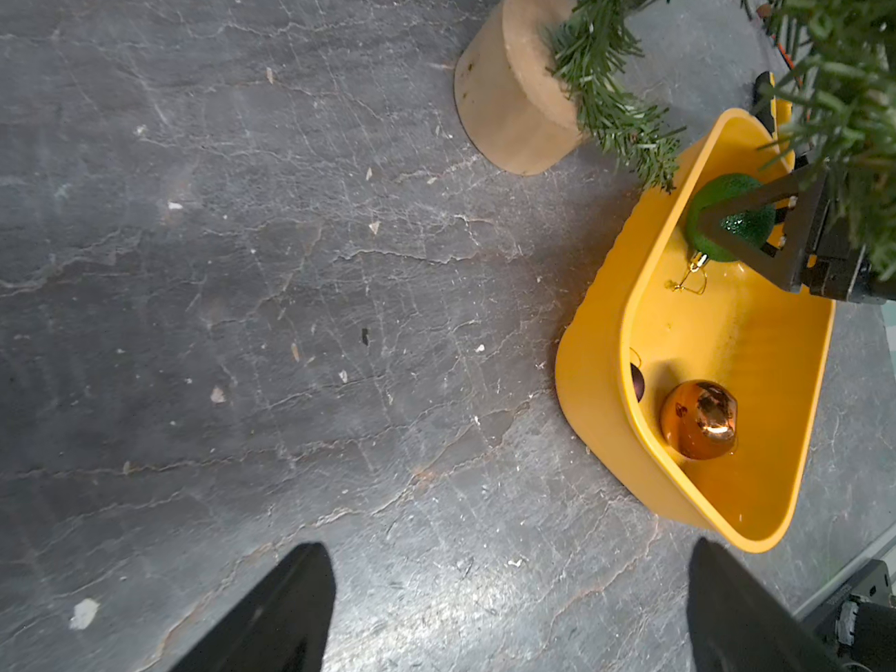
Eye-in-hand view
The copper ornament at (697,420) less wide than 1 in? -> No.
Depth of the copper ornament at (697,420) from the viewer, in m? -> 0.298 m.
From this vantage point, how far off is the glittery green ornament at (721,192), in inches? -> 12.7 in.
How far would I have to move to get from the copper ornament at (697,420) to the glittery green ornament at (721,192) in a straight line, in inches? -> 5.9 in.
